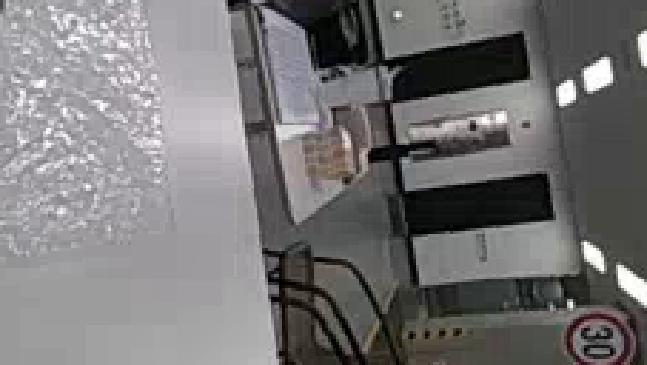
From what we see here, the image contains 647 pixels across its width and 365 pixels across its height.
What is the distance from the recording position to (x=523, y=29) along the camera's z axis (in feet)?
28.60

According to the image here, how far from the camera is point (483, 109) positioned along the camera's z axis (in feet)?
29.44

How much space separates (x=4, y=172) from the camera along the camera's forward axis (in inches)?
11.23

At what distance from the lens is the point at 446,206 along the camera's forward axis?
927.4 cm

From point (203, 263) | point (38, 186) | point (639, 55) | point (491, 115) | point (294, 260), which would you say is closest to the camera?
point (38, 186)

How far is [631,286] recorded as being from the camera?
23.306ft

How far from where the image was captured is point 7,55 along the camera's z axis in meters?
0.30

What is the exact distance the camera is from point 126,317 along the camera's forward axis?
41.5 cm

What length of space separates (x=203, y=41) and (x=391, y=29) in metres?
8.67

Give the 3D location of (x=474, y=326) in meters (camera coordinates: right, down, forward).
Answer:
(1.799, 1.747, 7.877)

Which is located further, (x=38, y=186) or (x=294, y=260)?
(x=294, y=260)

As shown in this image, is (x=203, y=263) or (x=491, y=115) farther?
(x=491, y=115)

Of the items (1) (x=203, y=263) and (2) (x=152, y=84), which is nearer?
(2) (x=152, y=84)

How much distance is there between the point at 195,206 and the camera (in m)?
0.55

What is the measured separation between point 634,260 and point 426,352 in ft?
8.33

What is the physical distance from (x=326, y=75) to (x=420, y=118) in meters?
7.56

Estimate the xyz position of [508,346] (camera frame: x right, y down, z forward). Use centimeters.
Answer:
(214.2, 192.6, 767.7)

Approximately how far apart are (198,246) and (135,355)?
0.14 meters

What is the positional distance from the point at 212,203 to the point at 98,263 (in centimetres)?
19.7

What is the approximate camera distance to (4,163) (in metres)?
0.29

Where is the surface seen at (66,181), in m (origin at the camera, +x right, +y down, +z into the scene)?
(-0.142, -0.001, 0.328)

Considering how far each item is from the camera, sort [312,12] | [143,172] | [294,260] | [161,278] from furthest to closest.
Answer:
[294,260] > [312,12] > [161,278] > [143,172]

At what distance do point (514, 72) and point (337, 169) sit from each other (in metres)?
7.99
